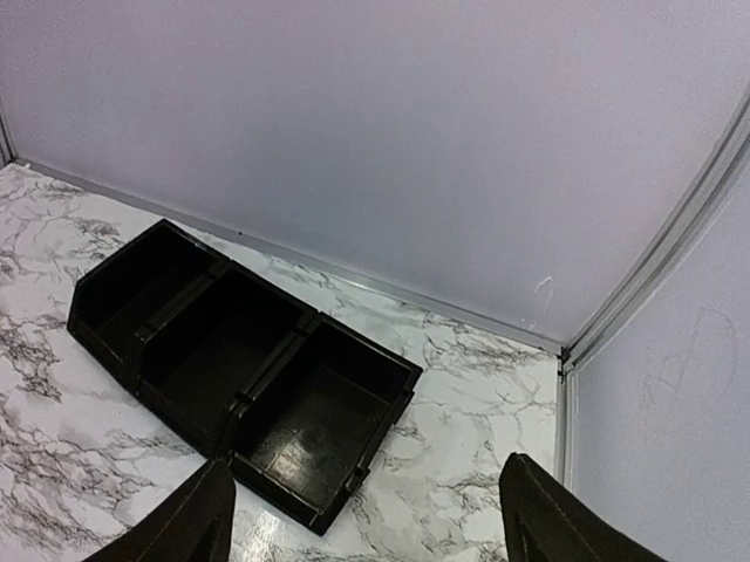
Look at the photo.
Advance the TCP 6in along its approach direction: would it remain short of the black three-compartment bin located at (277, 391)? True or false?
Answer:
True.
Advance the TCP 10in along its approach direction: would it remain short of the marble located at (89, 461)? True or false?
Answer:
False.
Move the end effector until it points at the marble located at (89, 461) — how far in each direction, sideways and vertical? (in inches) No need to be exact. Answer in a sentence.
Answer:
I'd say 11in left and 9in down.
Side of the black three-compartment bin located at (277, 391) with respect to the end effector: left or right? Answer in a sentence.
Answer:
That's left.
